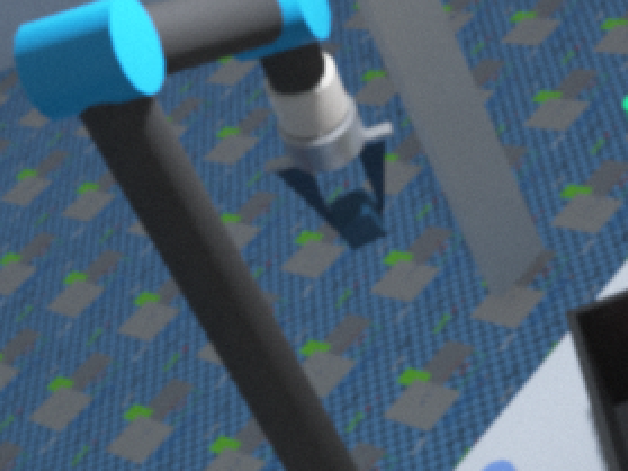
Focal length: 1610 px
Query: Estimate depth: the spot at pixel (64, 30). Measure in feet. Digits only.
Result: 3.5
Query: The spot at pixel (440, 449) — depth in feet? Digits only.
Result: 9.7
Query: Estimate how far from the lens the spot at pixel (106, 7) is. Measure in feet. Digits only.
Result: 3.5
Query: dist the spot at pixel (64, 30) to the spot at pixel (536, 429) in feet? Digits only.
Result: 2.1
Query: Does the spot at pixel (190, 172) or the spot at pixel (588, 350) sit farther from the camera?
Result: spot at pixel (588, 350)
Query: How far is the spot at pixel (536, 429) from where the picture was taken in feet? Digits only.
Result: 4.8
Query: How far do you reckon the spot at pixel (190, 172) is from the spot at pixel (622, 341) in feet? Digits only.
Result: 1.6
